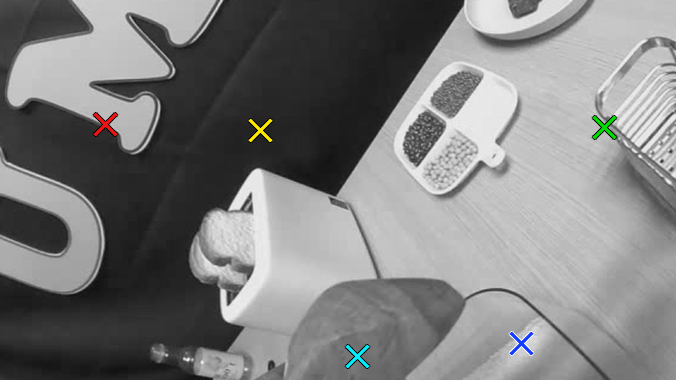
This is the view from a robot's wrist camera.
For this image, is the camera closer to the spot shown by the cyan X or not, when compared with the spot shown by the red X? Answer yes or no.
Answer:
Yes
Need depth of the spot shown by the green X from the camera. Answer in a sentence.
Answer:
The range from the camera to the spot shown by the green X is 10.5 in.
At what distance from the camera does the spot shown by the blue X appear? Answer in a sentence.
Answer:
The distance between the camera and the spot shown by the blue X comes out to 9.9 in.
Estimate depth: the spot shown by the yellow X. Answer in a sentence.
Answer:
From where the picture was taken, the spot shown by the yellow X is about 25.1 in away.
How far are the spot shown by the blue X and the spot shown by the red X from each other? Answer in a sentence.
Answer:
The segment joining the spot shown by the blue X and the spot shown by the red X has a length of 26.0 in.
